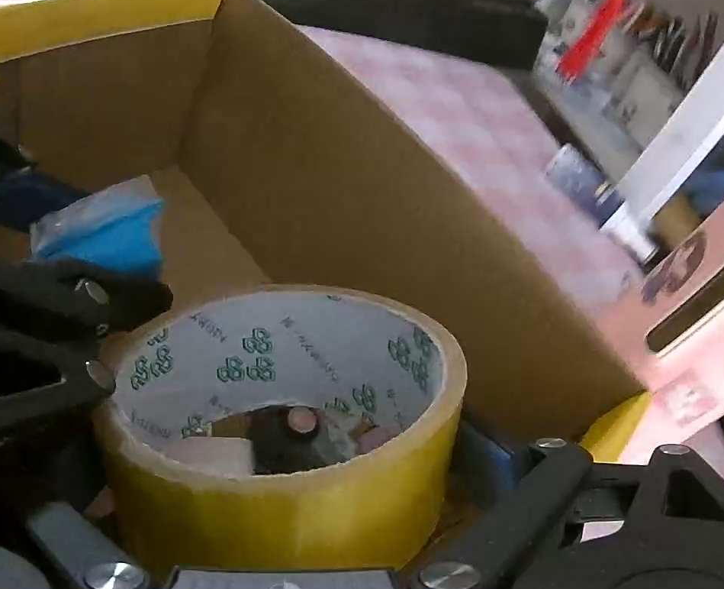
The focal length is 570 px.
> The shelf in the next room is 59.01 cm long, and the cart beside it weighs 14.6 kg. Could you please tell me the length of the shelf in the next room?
The shelf in the next room is 59.01 cm long.
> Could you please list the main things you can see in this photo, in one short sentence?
I can see a roll of tape, a cardboard box, a blue item in clear plastic, black gripper parts, a pink checked surface and some blurry clutter in the background.
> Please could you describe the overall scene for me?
The camera looks past black gripper parts at an open cardboard box, with a large ring-shaped object in front of it. Beyond the box is a pink and white checked surface. The background is tilted and cluttered, with a bright red item near the top.
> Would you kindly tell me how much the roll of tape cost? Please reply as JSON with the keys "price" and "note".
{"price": null, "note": "The price of the tape can't be told from the photo."}
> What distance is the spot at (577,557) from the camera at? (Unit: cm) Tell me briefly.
The distance between the lens and the spot at (577,557) is 6.0 cm.
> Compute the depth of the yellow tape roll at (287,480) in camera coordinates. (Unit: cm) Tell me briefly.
The yellow tape roll at (287,480) has a depth from the camera of 8.6 cm.
